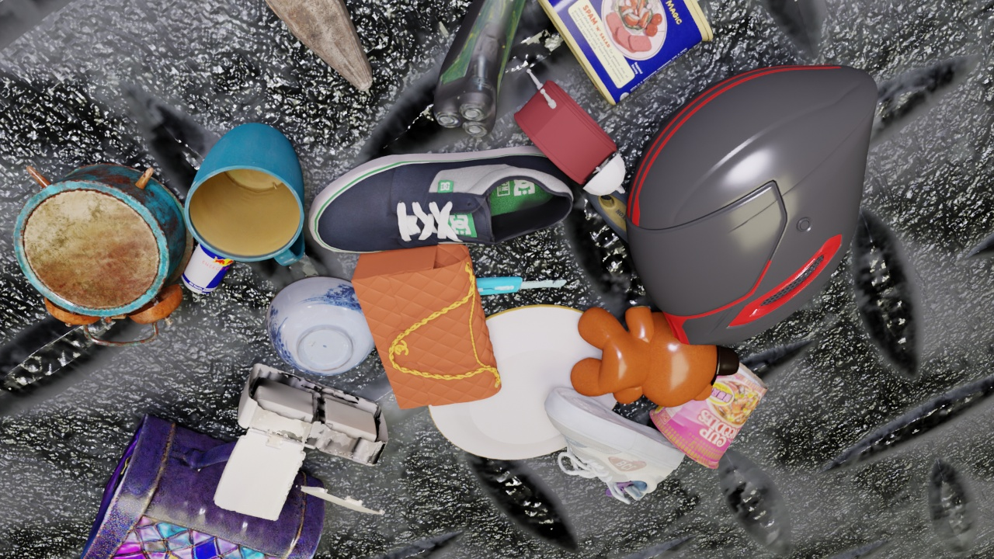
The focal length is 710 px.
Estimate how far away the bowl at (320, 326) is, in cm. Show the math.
Edges: (266, 326), (368, 326)
Physical size ≈ 10.0 cm
Apparent size = 368 - 266 = 102 px
Depth = focal length · physical size / apparent size = 710 · 10.0 / 102 = 69.6 cm
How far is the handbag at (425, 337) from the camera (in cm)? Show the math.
Edges: (408, 248), (445, 404)
Physical size ≈ 15.6 cm
Apparent size = √((445 - 408)² + (404 - 248)²) = 160 px
Depth = focal length · physical size / apparent size = 710 · 15.6 / 160 = 69.2 cm
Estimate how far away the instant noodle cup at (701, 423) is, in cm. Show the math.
Edges: (745, 366), (677, 447)
Physical size ≈ 12.2 cm
Apparent size = √((745 - 677)² + (447 - 366)²) = 106 px
Depth = focal length · physical size / apparent size = 710 · 12.2 / 106 = 81.7 cm
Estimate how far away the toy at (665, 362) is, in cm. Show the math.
Edges: (579, 333), (738, 358)
Physical size ≈ 17.0 cm
Apparent size = √((738 - 579)² + (358 - 333)²) = 161 px
Depth = focal length · physical size / apparent size = 710 · 17.0 / 161 = 75.0 cm
